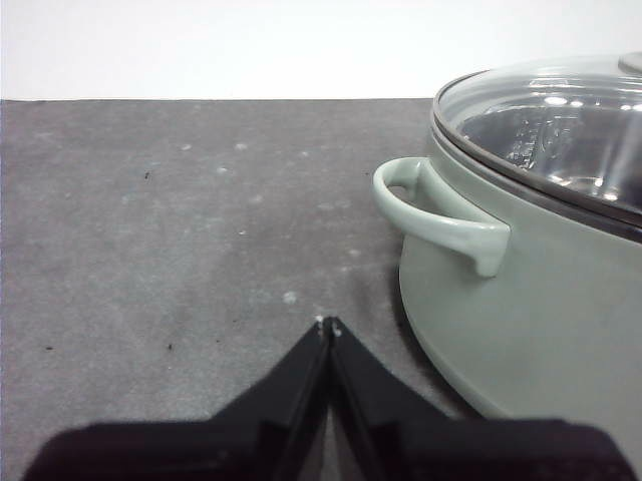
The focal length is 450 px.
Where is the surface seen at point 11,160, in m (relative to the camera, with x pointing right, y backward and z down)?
(-0.354, -0.510, -0.090)

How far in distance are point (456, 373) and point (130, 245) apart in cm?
27.7

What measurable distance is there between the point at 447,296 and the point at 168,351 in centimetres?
17.2

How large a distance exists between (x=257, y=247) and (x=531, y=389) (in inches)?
9.44

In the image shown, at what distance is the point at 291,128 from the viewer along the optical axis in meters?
0.615

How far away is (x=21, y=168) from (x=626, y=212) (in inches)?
21.78

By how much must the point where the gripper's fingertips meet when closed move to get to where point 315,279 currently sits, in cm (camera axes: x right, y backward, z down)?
(-1.0, -21.1, 0.2)

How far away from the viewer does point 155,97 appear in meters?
0.709

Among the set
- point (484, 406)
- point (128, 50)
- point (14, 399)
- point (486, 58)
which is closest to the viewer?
point (484, 406)

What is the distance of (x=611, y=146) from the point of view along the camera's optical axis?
321 mm

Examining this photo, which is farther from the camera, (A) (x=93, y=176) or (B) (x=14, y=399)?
(A) (x=93, y=176)

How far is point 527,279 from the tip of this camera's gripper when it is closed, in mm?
93

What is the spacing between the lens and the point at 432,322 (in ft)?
0.796

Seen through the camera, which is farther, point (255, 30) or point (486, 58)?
point (486, 58)

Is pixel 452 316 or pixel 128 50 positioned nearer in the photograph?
pixel 452 316

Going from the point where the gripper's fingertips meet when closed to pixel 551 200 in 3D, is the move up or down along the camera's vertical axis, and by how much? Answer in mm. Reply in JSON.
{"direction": "up", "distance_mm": 41}

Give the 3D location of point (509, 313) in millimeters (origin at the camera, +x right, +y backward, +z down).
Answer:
(76, -194, 31)

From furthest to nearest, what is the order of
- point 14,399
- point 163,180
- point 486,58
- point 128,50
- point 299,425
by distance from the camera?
point 486,58
point 128,50
point 163,180
point 14,399
point 299,425

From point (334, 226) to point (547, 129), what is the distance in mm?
183

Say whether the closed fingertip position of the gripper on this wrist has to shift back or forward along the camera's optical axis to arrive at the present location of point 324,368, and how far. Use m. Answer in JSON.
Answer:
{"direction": "back", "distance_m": 0.023}

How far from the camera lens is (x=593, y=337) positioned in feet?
0.556

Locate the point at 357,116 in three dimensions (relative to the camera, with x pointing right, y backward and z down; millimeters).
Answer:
(42, -657, -180)

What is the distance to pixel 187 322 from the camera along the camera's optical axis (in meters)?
0.302

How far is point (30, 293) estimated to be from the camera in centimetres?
32.4

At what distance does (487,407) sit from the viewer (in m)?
0.218

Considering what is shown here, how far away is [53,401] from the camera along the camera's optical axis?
25.0 centimetres

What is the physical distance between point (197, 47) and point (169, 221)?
38.3 centimetres
